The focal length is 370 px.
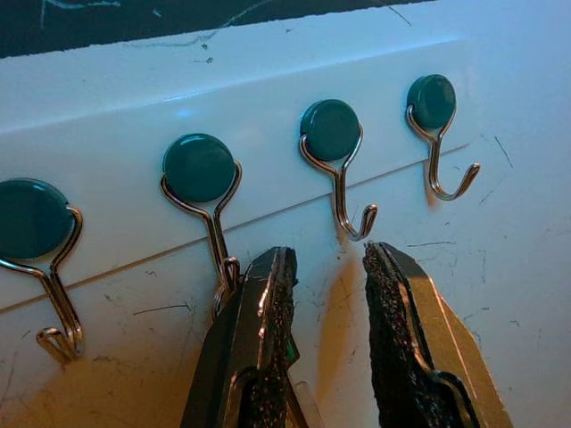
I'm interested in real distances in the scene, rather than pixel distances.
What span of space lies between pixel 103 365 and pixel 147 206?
0.048 metres

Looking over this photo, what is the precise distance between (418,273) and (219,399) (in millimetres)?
52

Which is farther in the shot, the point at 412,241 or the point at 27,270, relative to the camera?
the point at 412,241

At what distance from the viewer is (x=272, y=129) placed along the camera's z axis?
110 mm

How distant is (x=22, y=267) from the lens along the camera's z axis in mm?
86

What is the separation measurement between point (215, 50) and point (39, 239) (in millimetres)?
68

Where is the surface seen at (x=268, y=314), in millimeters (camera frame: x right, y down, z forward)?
(-4, 22, 78)

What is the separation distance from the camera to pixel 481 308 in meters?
0.173

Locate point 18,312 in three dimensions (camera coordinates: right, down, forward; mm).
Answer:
(-68, 26, 91)

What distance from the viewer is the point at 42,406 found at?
0.319 ft

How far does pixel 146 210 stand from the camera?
0.098 metres

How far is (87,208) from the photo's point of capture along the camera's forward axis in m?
0.092

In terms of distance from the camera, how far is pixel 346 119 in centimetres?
11.6

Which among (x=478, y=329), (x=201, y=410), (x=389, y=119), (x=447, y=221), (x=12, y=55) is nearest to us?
(x=201, y=410)

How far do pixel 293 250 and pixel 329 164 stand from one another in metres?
0.032

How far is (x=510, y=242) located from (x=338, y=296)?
0.331 ft

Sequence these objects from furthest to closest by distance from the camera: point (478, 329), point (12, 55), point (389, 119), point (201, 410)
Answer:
point (478, 329)
point (389, 119)
point (12, 55)
point (201, 410)

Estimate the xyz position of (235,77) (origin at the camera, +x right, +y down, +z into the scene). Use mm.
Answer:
(-15, -39, 105)

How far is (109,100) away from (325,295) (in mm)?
91

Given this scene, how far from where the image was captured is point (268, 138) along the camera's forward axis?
0.110 meters

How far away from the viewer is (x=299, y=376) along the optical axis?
0.128 metres

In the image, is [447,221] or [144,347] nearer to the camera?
[144,347]

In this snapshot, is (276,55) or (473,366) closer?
(473,366)
